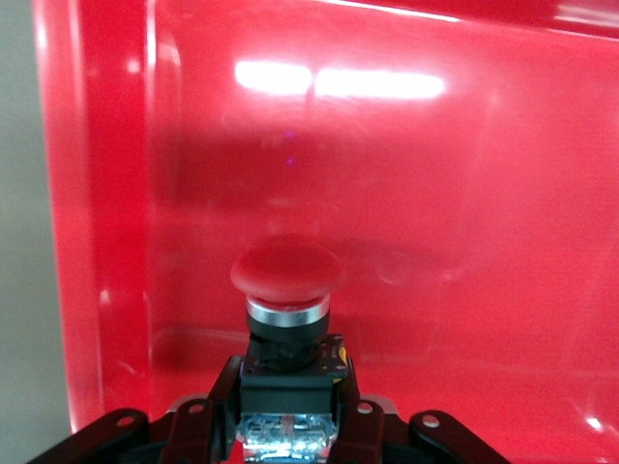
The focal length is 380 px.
the red button at pixel (287,291) camera range ... 0.118 m
the point at (140,114) camera range ... 0.147 m
the point at (598,320) camera range ... 0.190 m
the point at (555,224) camera range ... 0.173 m
the point at (475,414) camera range ... 0.204 m
the point at (310,449) camera range ... 0.134 m
camera range to the point at (237,52) ... 0.145 m
